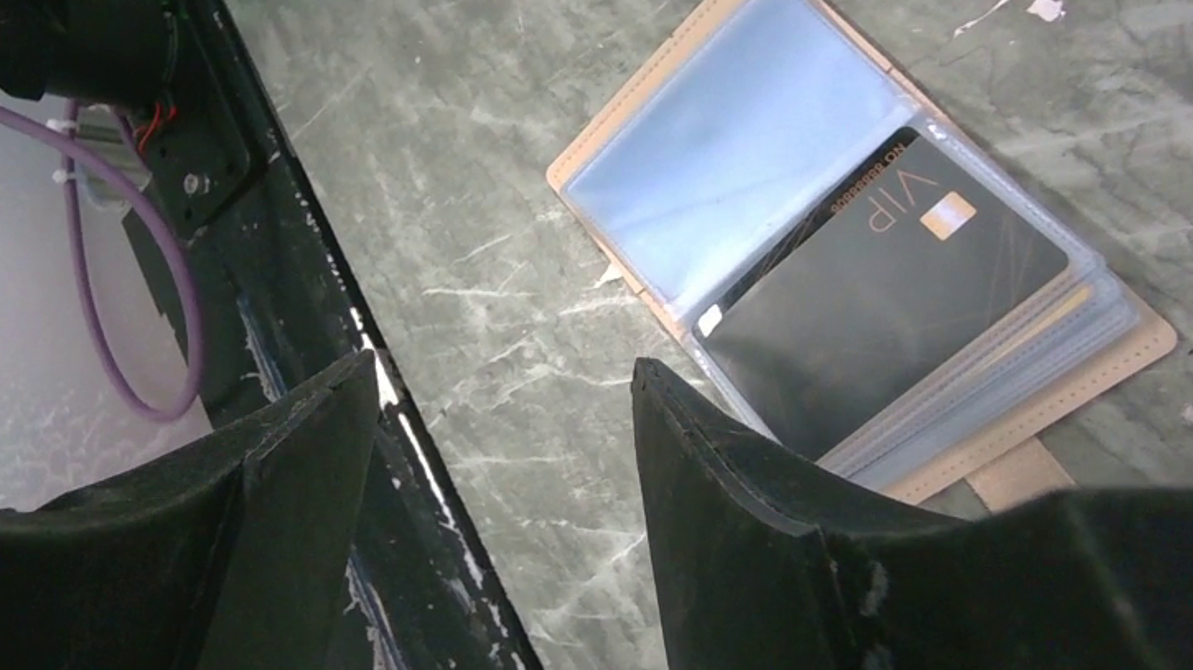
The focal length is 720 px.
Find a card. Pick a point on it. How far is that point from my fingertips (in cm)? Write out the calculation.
Where the fingertips would meet: at (500, 371), depth ~ 14.9 cm
Card: at (910, 260), depth ~ 19.0 cm
Ahead = object depth - fingertip depth = 19.0 - 14.9 = 4.1 cm
Right of the fingertips ~ 10.8 cm
Down from the fingertips ~ -2.4 cm
Total distance = sqrt(ahead**2 + right**2 + down**2) = sqrt(4.1**2 + 10.8**2 + (-2.4)**2) = 11.8 cm
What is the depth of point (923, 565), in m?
0.044
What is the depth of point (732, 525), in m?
0.074
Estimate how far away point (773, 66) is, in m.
0.216
